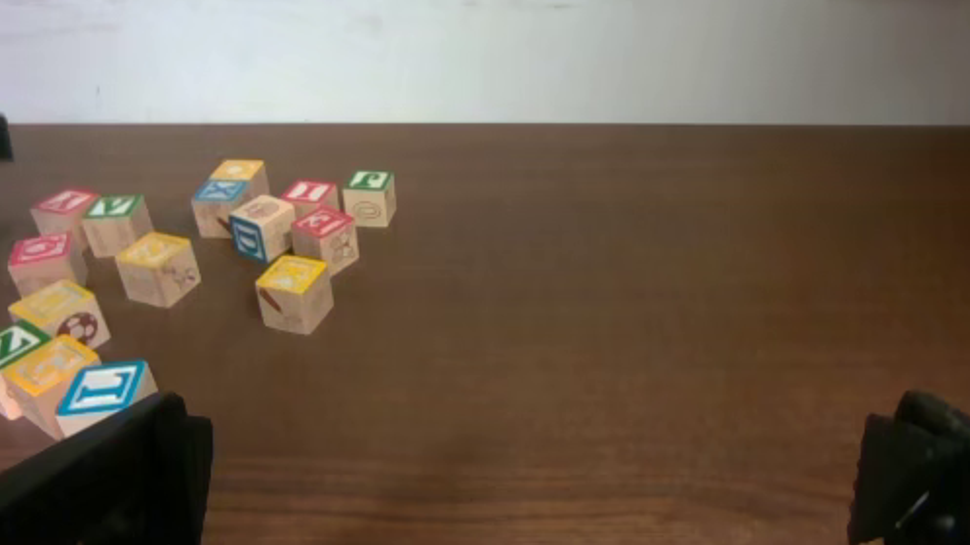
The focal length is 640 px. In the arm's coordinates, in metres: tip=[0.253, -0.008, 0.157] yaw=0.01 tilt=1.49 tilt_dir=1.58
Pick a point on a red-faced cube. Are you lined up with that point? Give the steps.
Red-faced cube: pixel (45, 260)
Where the gripper would land if lowered straight down: below the image
Offset right in the image ≈ -0.269 m
Offset up in the image ≈ 0.233 m
Image right, in the arm's axes = (cos(yaw), sin(yaw)) = (cos(0.01), sin(0.01)) = (1.000, 0.010)
Image up, in the arm's axes = (-sin(yaw), cos(yaw)) = (-0.010, 1.000)
Move = offset right × image right + offset up × image up = -0.269 × (1.000, 0.010) + 0.233 × (-0.010, 1.000) = (-0.271, 0.230) m
Target = tip + move = (0.253, -0.008) + (-0.271, 0.230) = (-0.018, 0.222) m
Length of the move = √((-0.271)² + 0.230²) = 0.355 m
Lined up (within 0.02 m)? 0.355 ≥ 0.02, so no
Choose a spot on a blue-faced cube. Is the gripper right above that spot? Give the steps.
Blue-faced cube: pixel (110, 385)
Where the gripper would land if lowered straight down: below the image
Offset right in the image ≈ -0.179 m
Offset up in the image ≈ 0.138 m
Image right, in the arm's axes = (cos(yaw), sin(yaw)) = (cos(0.01), sin(0.01)) = (1.000, 0.010)
Image up, in the arm's axes = (-sin(yaw), cos(yaw)) = (-0.010, 1.000)
Move = offset right × image right + offset up × image up = -0.179 × (1.000, 0.010) + 0.138 × (-0.010, 1.000) = (-0.180, 0.136) m
Target = tip + move = (0.253, -0.008) + (-0.180, 0.136) = (0.073, 0.128) m
Length of the move = √((-0.180)² + 0.136²) = 0.226 m
Lined up (within 0.02 m)? 0.226 ≥ 0.02, so no
